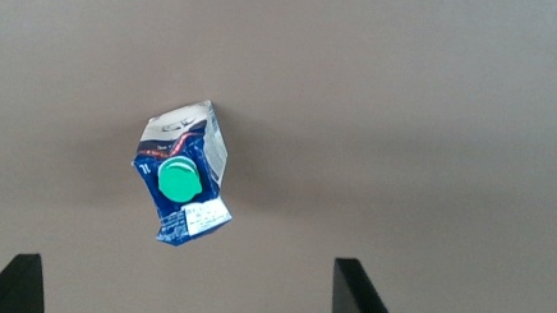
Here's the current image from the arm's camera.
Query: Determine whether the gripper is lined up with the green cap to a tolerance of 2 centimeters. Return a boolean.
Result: false
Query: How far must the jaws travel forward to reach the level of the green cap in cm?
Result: 21.4 centimeters
